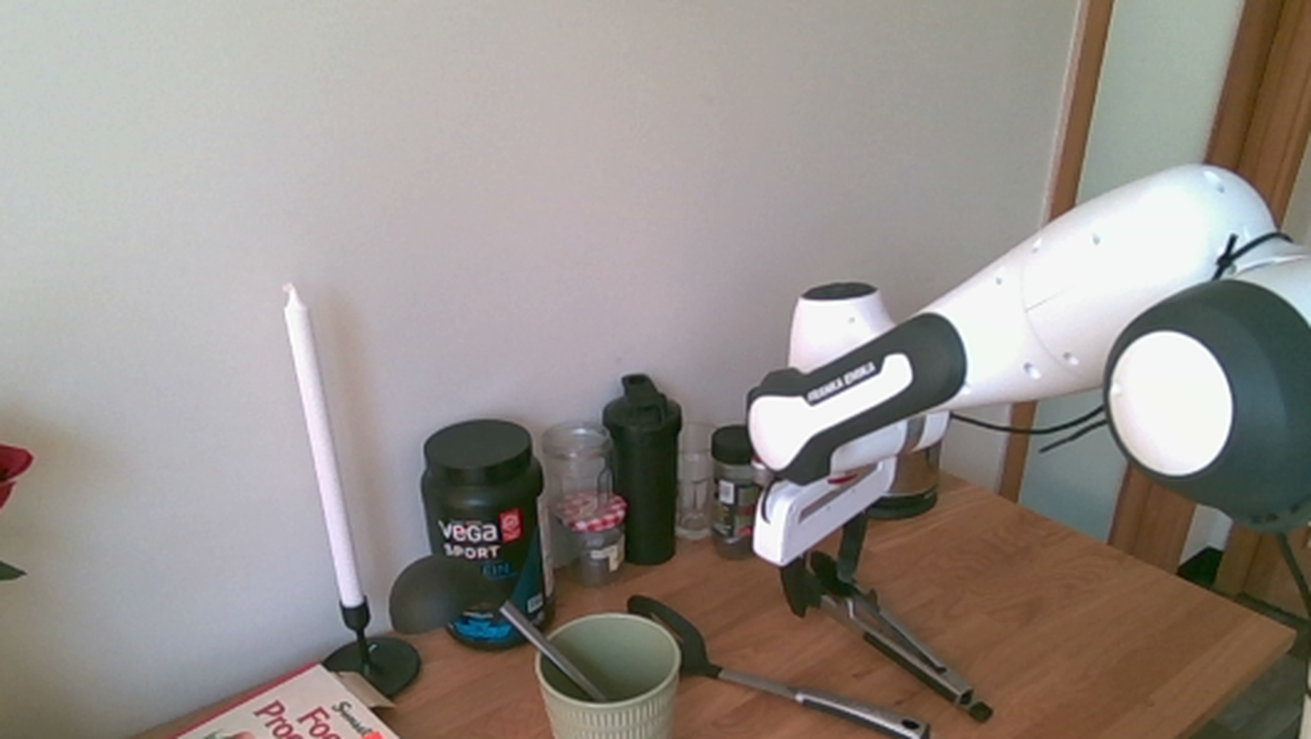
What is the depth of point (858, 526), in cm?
105.5
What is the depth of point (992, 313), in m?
0.62
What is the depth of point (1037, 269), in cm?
58.7
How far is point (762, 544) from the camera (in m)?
0.96
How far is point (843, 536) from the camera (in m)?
1.07
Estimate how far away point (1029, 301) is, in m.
0.59
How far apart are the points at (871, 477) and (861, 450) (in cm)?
21.7
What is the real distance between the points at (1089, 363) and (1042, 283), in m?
0.06
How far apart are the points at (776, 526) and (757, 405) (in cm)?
15.8
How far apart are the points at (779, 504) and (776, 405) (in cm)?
15.6
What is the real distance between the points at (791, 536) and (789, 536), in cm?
0.4
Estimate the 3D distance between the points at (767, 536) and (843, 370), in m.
0.26
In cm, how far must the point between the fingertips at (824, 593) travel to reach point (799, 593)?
6.5
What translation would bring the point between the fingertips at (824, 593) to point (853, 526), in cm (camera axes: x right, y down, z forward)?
2.8, -7.3, -2.0
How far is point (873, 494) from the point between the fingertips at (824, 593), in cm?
12.3
